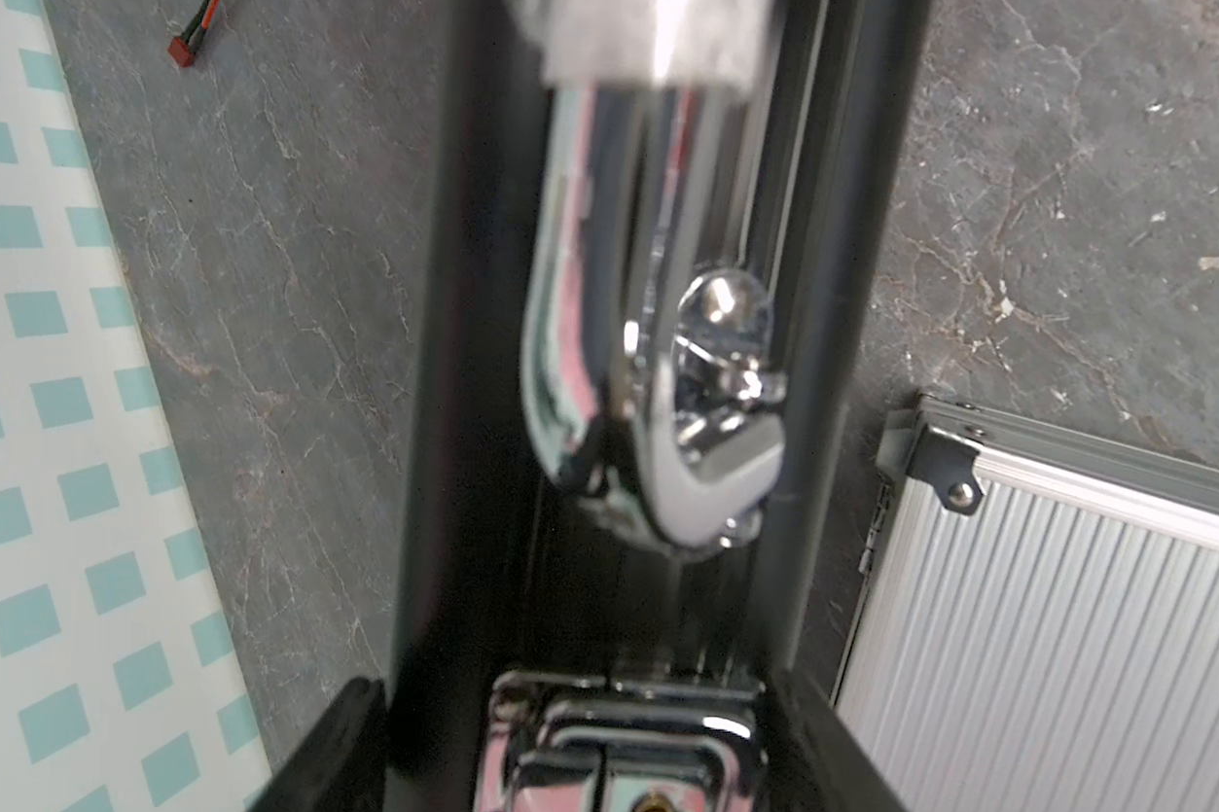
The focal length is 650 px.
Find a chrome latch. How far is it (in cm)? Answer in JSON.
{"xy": [624, 766], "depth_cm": 8.1}
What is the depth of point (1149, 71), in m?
0.204
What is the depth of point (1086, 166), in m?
0.213
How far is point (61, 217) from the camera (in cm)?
47.9
